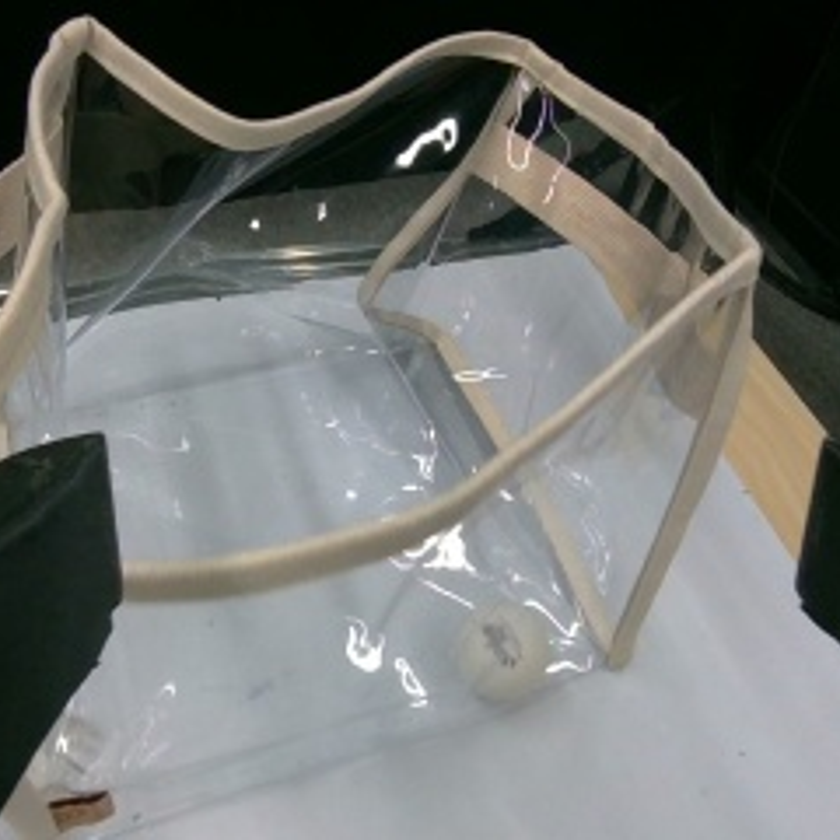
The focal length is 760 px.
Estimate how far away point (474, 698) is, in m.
0.33
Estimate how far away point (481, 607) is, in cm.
35.1
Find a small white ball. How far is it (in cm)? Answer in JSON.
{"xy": [502, 659], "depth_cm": 33.7}
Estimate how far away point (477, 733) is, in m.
0.32
